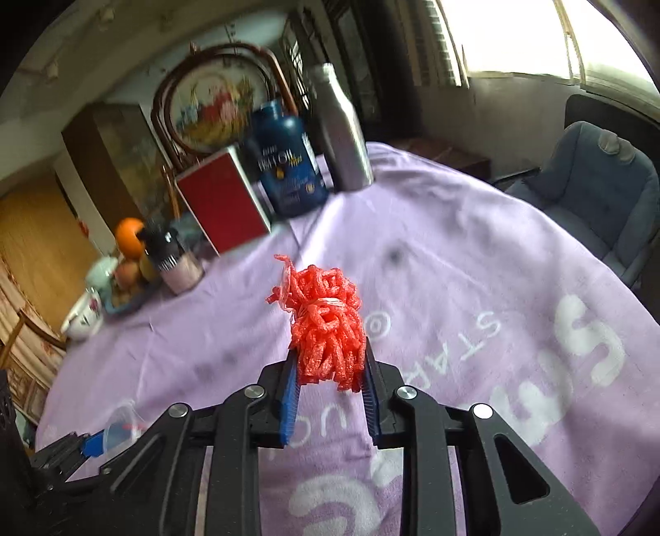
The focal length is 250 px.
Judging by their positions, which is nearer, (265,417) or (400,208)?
(265,417)

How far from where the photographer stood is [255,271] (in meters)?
0.305

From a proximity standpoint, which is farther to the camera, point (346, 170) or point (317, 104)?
point (346, 170)

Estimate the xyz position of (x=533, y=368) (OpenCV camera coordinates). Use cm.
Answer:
(12.7, 5.6, 11.6)

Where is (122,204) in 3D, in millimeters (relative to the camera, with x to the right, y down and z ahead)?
(-1917, -698, 1643)

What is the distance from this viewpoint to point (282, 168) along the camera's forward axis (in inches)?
13.11

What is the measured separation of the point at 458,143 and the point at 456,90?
0.322 meters

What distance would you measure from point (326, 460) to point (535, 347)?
152 millimetres

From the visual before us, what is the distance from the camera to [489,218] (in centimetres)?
22.3

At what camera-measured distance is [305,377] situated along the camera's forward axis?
0.315 feet

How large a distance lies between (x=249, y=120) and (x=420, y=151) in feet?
3.389

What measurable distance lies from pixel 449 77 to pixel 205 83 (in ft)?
2.983

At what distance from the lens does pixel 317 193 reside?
374 millimetres

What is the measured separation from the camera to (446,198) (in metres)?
0.278

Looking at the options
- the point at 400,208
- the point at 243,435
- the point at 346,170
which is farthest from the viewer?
the point at 346,170

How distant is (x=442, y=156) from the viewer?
3.517ft

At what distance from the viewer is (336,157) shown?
373 mm
